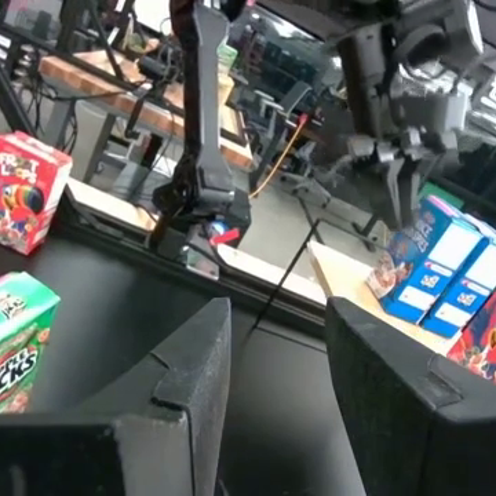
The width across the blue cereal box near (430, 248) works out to 3 in.
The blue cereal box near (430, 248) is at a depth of 18 in.
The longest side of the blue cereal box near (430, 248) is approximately 5 in.
